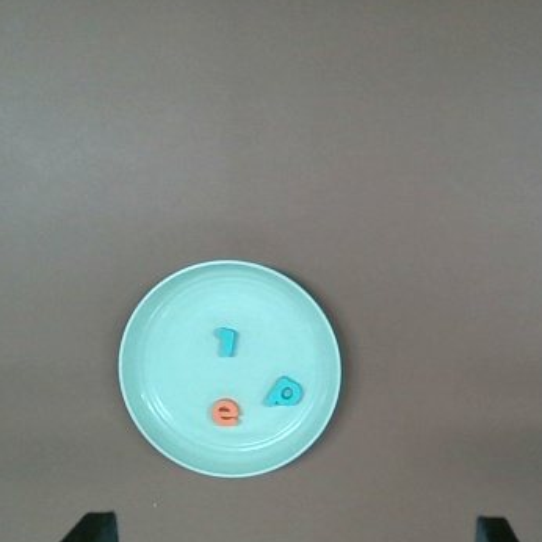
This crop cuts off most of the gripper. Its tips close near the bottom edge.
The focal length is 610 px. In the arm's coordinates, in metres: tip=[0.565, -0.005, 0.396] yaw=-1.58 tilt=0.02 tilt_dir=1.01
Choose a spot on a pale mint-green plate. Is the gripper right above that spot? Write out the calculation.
Pale mint-green plate: pixel (184, 361)
Spot straight below the gripper: (335, 329)
Error right in the image ≈ -0.140 m
Error up in the image ≈ -0.026 m
Image right, in the arm's axes = (cos(yaw), sin(yaw)) = (cos(-1.58), sin(-1.58)) = (-0.009, -1.000)
Image up, in the arm's axes = (-sin(yaw), cos(yaw)) = (1.000, -0.009)
Move = error right * image right + error up * image up = -0.140 * (-0.009, -1.000) + (-0.026) * (1.000, -0.009) = (-0.025, 0.140) m
New position = tip + move = (0.565, -0.005) + (-0.025, 0.140) = (0.540, 0.135) m
Length of the move = sqrt((-0.025)^2 + 0.140^2) = 0.142 m
Lined up (within 0.02 m)? 0.142 >= 0.02, so no
